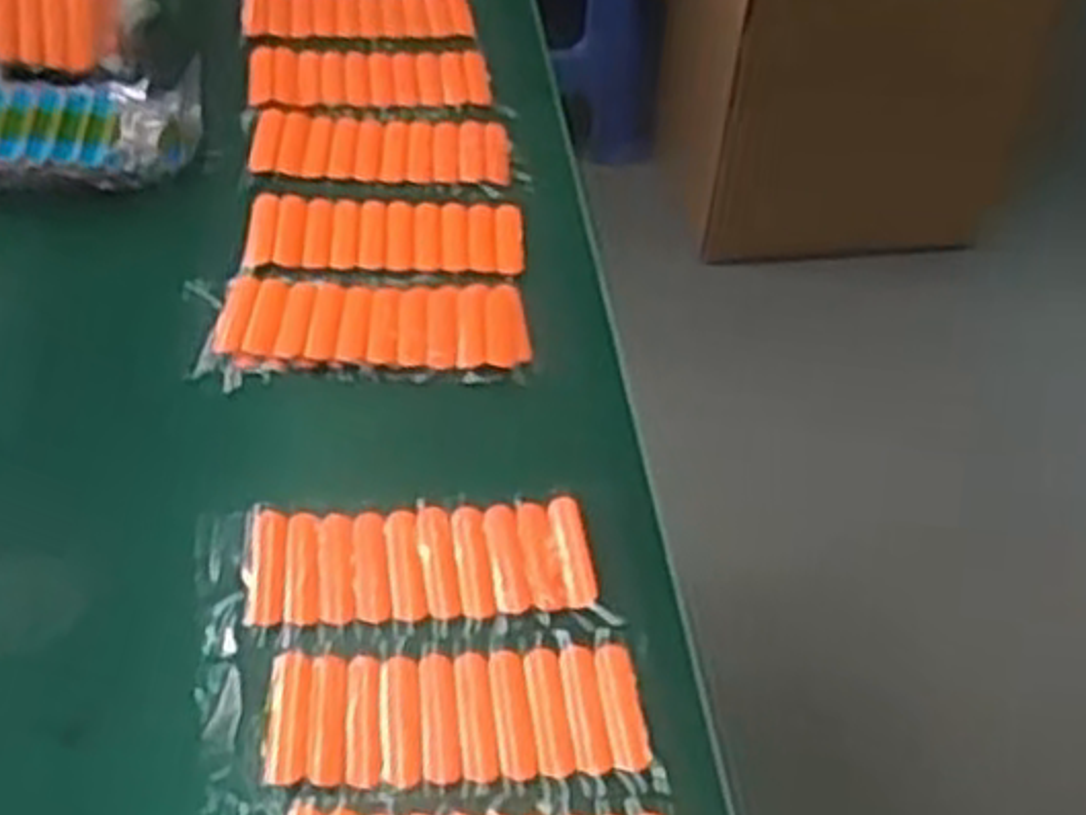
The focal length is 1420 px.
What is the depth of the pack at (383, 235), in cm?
81.9
